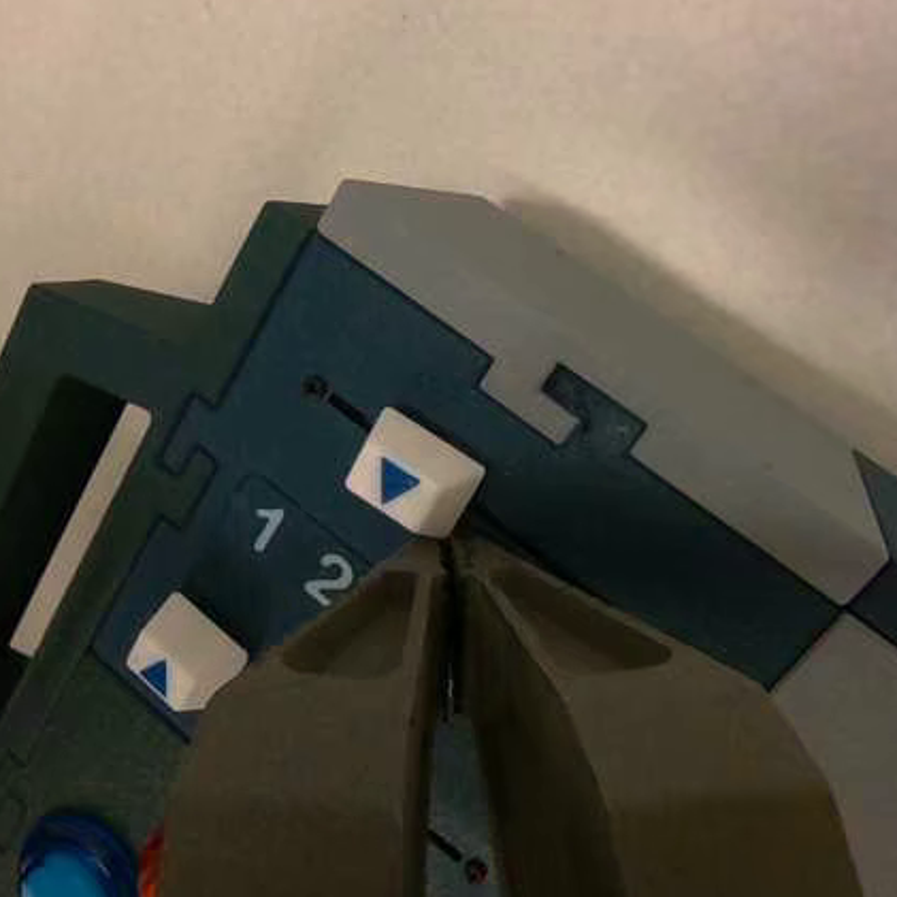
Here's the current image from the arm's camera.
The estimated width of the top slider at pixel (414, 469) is 1.9 cm.
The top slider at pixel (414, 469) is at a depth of 13.6 cm.
